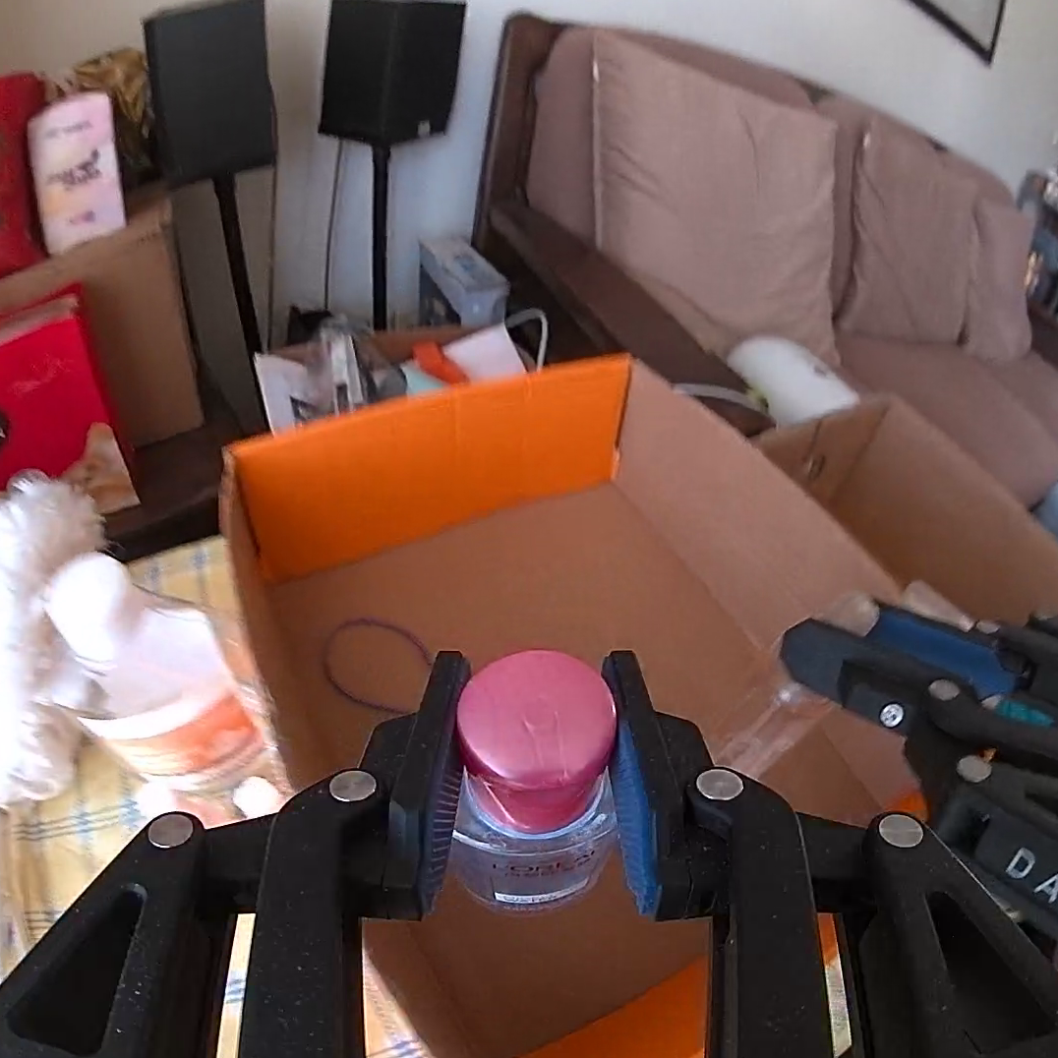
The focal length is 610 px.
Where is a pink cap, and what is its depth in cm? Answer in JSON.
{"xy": [535, 716], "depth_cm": 9.6}
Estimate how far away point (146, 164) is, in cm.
54.9
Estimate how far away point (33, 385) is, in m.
0.409
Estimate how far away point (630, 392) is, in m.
0.365
